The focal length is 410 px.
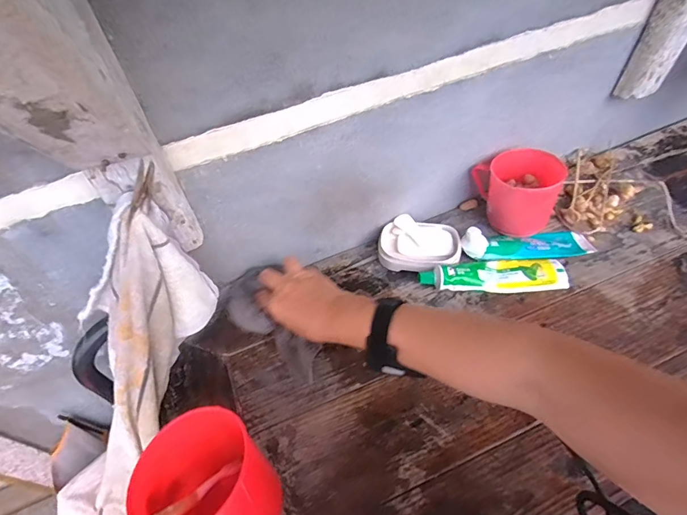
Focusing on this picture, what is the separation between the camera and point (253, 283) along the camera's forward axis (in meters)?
0.578

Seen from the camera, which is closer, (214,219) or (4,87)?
(4,87)

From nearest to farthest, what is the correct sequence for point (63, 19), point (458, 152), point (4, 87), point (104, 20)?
point (4, 87) → point (63, 19) → point (104, 20) → point (458, 152)

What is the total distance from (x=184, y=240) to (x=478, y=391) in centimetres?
34.3

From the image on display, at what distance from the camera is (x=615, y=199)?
24.92 inches

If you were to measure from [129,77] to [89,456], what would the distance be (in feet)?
2.222

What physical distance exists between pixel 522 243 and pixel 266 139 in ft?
1.297

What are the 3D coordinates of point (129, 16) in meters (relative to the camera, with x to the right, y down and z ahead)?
(-0.168, -0.189, 0.320)

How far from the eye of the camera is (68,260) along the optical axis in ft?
1.484

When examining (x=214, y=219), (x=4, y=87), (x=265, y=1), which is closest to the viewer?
(x=4, y=87)

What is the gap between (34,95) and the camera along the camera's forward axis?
0.213m

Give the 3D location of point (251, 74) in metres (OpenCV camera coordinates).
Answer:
(-0.088, -0.175, 0.388)

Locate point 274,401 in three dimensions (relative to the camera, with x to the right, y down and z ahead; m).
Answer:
(-0.082, 0.173, 0.489)

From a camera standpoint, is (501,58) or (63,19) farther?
(501,58)

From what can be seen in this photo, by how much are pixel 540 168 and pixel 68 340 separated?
0.696 m

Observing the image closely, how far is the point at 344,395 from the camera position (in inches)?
19.18

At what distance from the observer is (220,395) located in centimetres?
50.1

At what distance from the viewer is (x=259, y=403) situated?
48.9 cm

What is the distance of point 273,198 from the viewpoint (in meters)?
0.504

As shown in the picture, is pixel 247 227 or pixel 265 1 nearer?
pixel 265 1

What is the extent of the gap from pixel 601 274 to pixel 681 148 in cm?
35.1

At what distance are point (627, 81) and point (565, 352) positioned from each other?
1.667ft

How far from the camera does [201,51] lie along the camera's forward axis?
0.358m
